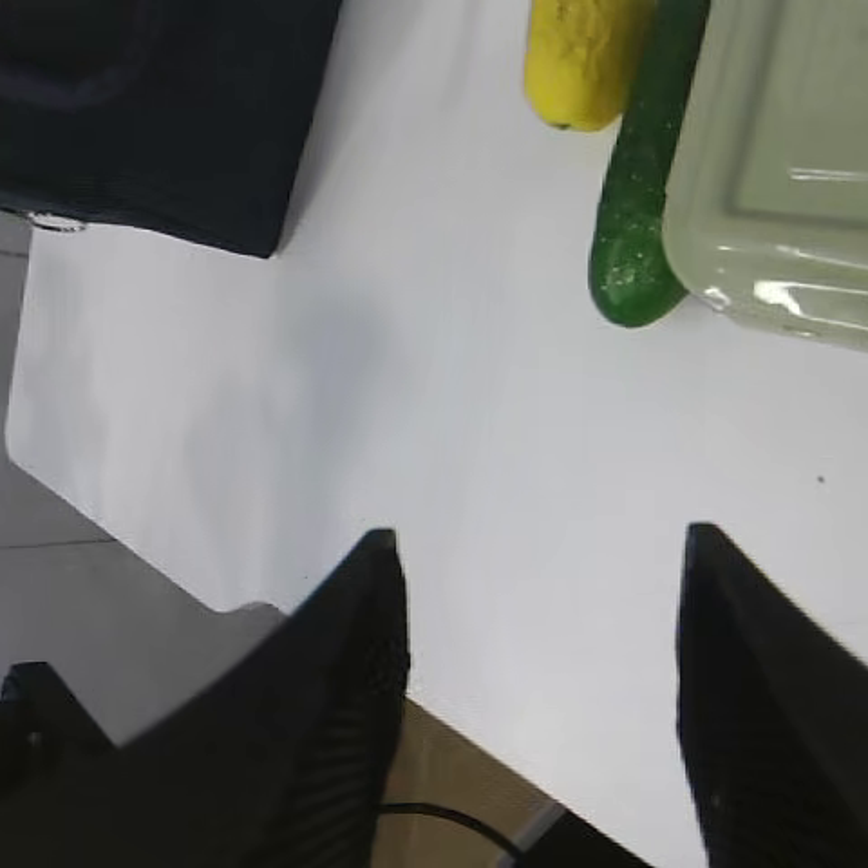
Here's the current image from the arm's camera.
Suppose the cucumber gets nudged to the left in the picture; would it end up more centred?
Yes.
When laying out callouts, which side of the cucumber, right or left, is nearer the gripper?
Left.
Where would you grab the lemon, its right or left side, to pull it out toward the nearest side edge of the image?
Right.
